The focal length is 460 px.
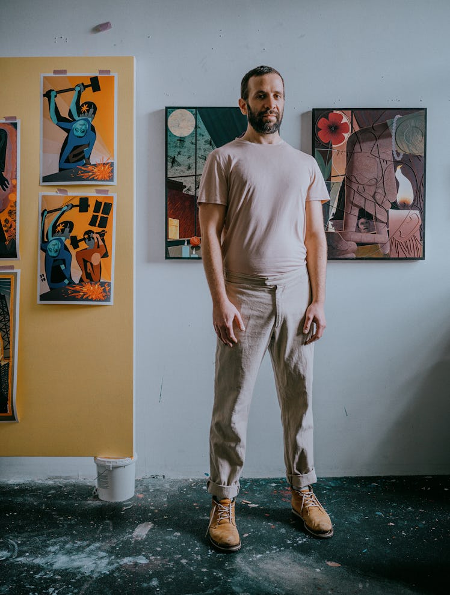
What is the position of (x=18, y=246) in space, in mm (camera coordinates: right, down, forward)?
(-871, -217, 1949)

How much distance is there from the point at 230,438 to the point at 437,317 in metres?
1.18

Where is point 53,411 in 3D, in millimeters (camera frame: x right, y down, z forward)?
(-730, 489, 1972)

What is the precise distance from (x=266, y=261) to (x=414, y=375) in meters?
1.05

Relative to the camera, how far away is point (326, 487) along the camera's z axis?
6.63 ft

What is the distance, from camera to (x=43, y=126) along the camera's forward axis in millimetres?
1937

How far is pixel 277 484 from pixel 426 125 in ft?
5.71

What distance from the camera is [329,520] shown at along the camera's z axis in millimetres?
1642

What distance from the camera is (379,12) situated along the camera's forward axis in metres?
2.07

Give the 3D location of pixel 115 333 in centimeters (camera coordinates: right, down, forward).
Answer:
(-47, 15, 196)

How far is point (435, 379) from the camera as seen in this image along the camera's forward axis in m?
2.15

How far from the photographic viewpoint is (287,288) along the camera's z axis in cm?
161

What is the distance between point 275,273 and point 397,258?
2.56 ft

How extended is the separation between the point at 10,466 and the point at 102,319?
0.83 meters

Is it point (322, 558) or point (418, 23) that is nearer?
point (322, 558)

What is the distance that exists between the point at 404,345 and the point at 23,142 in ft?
6.25

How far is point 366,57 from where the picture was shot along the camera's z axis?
2.07 metres

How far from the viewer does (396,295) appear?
7.00 feet

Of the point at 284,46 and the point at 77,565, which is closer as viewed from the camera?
the point at 77,565

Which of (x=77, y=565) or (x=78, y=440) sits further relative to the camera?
(x=78, y=440)

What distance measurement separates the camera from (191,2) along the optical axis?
2.05 metres
